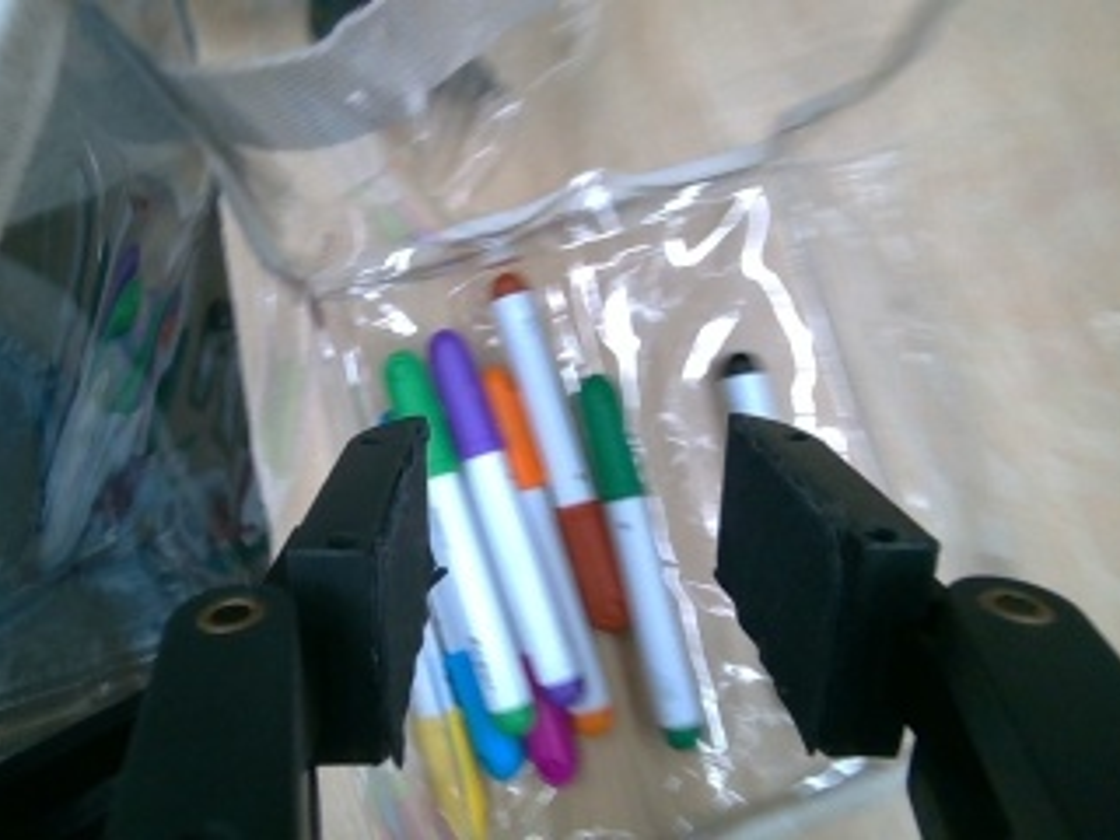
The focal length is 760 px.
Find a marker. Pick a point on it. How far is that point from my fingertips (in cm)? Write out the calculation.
Where the fingertips would meet: pixel (573, 464), depth ≈ 11.2 cm
Marker: pixel (621, 488), depth ≈ 27.2 cm
Forward = object depth − fingertip depth = 27.2 − 11.2 = 16.0 cm
Right of the fingertips ≈ 3.0 cm
Down from the fingertips ≈ 1.8 cm
Straight-line distance = √(forward² + right² + down²) = √(16.0² + 3.0² + 1.8²) = 16.4 cm
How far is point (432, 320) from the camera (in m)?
0.294
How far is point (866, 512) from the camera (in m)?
0.075
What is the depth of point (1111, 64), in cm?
32.0
